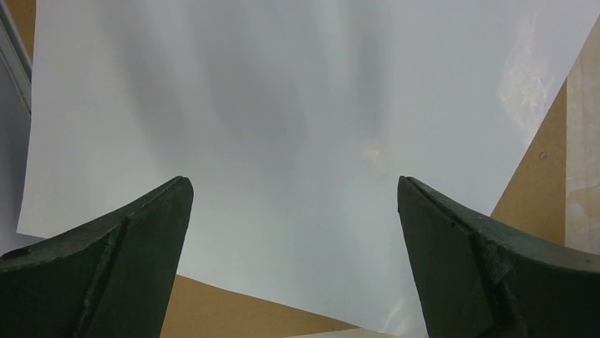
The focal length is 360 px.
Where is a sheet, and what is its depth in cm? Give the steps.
Location: (288, 69)
Opposite edges: (32, 99), (530, 139)
Apparent size = √((530 − 32)² + (139 − 99)²) = 500 px
Actual size ≈ 30.8 cm
Distance from the camera = focal length × actual size ÷ apparent size = 360 × 30.8 ÷ 500 = 22.2 cm
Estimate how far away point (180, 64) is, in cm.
21.4
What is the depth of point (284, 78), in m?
0.213
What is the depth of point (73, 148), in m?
0.234
